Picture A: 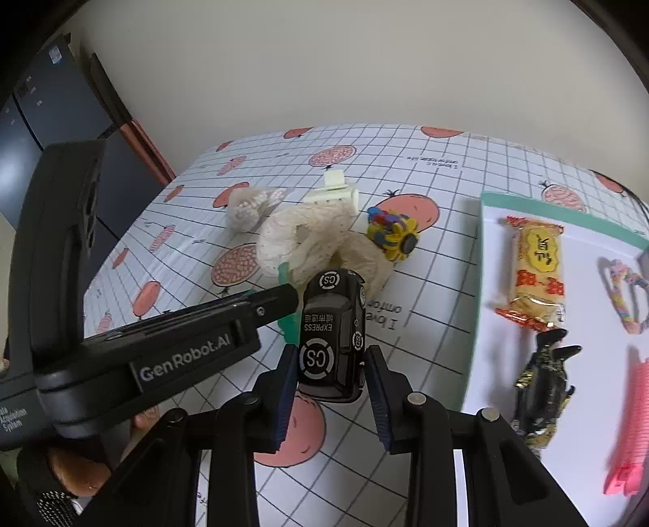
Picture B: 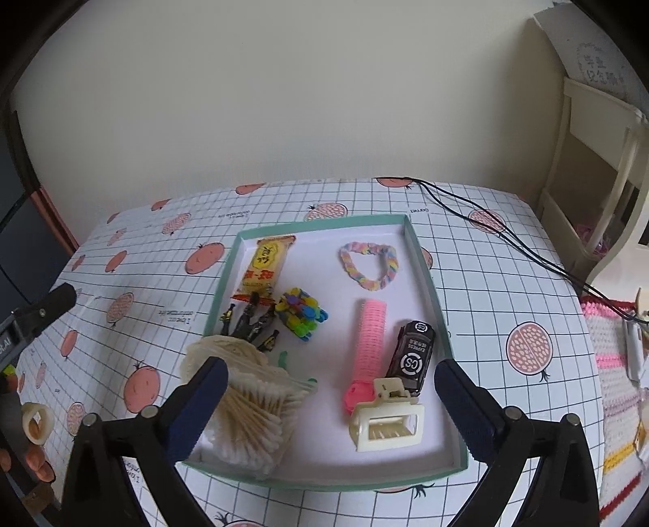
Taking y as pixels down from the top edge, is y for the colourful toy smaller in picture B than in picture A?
no
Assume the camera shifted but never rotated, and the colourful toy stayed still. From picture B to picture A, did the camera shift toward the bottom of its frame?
yes
